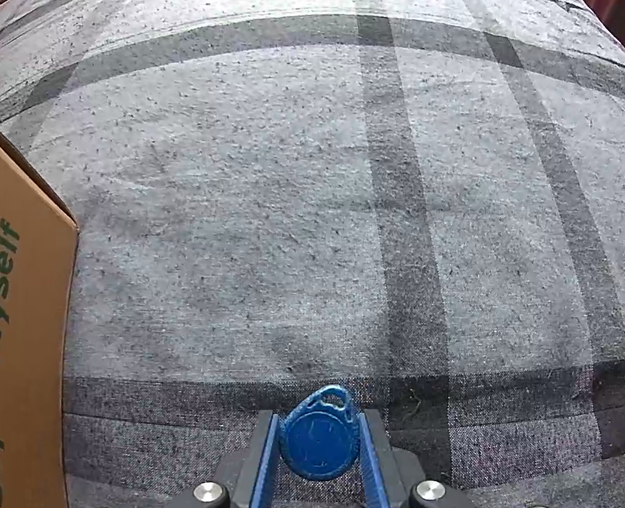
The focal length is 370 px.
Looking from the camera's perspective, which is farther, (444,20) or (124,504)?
(444,20)

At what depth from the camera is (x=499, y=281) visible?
0.169 m

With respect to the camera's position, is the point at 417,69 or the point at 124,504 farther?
the point at 417,69

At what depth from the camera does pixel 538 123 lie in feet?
0.723

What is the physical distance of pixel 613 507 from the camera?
0.110 m

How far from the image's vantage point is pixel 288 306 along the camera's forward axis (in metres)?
0.169

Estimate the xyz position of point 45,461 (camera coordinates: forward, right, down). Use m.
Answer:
(0.124, -0.134, 0.093)

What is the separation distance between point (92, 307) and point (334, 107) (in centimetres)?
18.4

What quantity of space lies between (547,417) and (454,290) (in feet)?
0.260

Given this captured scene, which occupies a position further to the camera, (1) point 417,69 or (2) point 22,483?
(1) point 417,69

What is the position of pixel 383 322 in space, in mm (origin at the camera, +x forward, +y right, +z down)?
(163, 32, 30)

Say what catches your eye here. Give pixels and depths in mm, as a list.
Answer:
- blue fob (320, 440): 107 mm

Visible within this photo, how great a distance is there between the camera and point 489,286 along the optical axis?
0.552 ft

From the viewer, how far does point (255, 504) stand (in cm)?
6.4

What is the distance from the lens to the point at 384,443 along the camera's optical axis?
0.090 m

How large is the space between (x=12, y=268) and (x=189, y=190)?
0.106 m

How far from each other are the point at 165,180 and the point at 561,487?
10.66 inches

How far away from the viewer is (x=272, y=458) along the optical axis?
8.9 cm
